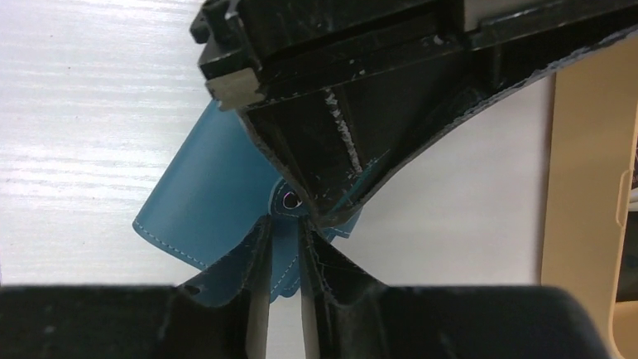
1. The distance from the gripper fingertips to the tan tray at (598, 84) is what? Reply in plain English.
The distance separating the tan tray at (598, 84) from the fingertips is 14.7 centimetres.
